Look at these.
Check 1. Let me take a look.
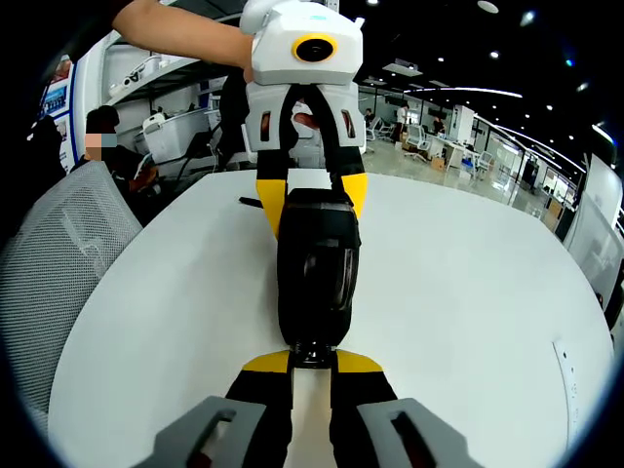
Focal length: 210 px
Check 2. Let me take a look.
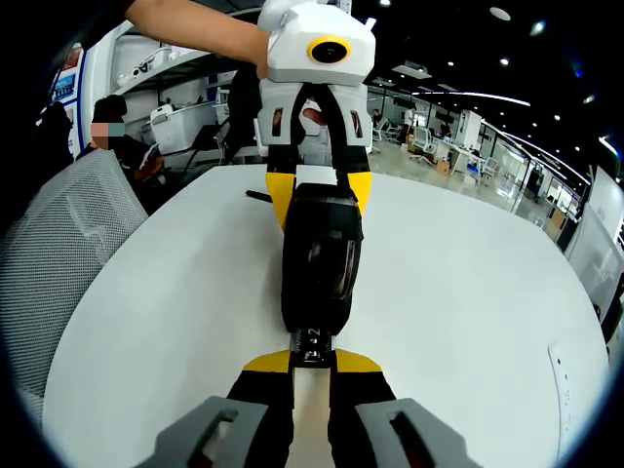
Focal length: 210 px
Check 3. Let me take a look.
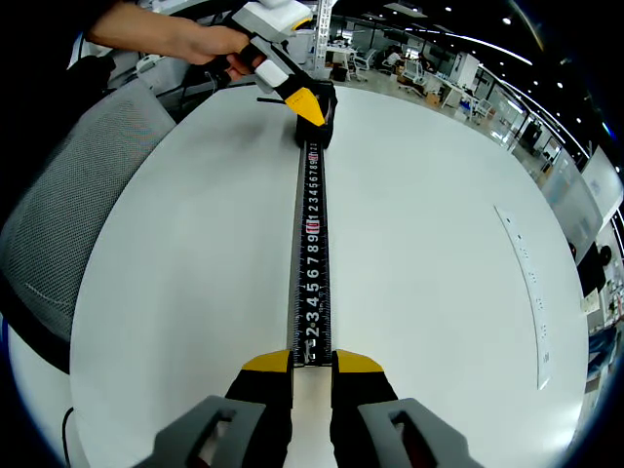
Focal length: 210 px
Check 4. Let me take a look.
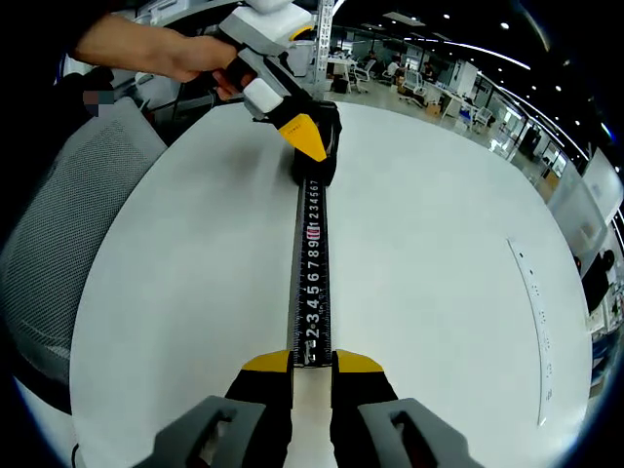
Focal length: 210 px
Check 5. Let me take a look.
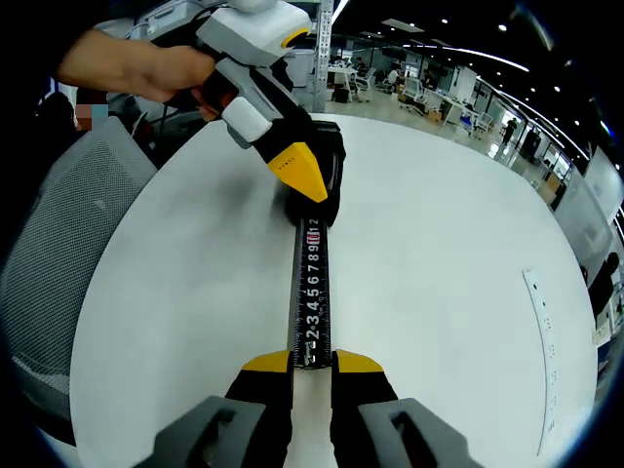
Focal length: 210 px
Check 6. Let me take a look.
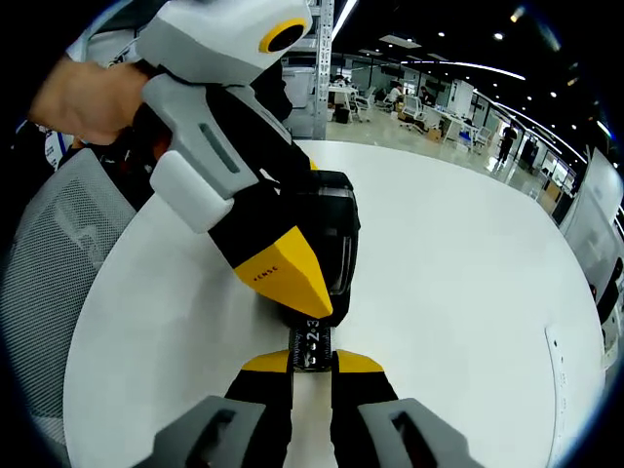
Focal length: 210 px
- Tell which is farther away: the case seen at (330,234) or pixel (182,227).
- I'd go with pixel (182,227).
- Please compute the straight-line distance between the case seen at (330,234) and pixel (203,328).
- The distance is about 13 cm.
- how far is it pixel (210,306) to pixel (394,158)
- Around 43 cm.
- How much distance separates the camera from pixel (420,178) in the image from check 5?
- Somewhere near 24 cm.
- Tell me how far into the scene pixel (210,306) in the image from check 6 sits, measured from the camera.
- 15 cm.
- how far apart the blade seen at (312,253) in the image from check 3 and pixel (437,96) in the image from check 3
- About 470 cm apart.
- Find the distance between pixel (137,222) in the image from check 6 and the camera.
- The camera is 22 cm from pixel (137,222) in the image from check 6.
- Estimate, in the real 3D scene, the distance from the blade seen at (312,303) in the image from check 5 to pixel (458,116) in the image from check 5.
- The distance is about 505 cm.
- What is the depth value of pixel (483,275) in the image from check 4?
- It's about 16 cm away.
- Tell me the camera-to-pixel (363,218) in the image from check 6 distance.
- Estimated at 24 cm.
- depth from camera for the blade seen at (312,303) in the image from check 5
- Roughly 13 cm from the viewpoint.
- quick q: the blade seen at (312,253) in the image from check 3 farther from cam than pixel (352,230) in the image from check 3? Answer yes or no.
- No
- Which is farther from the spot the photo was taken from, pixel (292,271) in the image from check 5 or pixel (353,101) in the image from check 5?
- Pixel (353,101) in the image from check 5 is deeper.
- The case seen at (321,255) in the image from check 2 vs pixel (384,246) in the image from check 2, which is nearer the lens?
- The case seen at (321,255) in the image from check 2 is nearer.
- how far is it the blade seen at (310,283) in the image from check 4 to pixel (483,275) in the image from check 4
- I'd say 18 cm.
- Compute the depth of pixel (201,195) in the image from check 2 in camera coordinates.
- I'd say 32 cm.
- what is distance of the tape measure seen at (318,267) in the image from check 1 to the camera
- I'd say 11 cm.
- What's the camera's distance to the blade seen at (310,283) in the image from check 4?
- Roughly 14 cm from the viewpoint.
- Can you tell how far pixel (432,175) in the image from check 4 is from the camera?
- 24 cm.
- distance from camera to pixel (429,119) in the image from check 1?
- Approximately 432 cm.
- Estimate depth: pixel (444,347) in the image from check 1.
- Its depth is about 13 cm.
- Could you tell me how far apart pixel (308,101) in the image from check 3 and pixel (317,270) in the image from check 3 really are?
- About 18 cm apart.
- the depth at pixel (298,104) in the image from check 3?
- Somewhere near 18 cm.
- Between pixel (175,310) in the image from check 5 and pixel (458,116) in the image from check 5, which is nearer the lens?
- Pixel (175,310) in the image from check 5 is nearer.
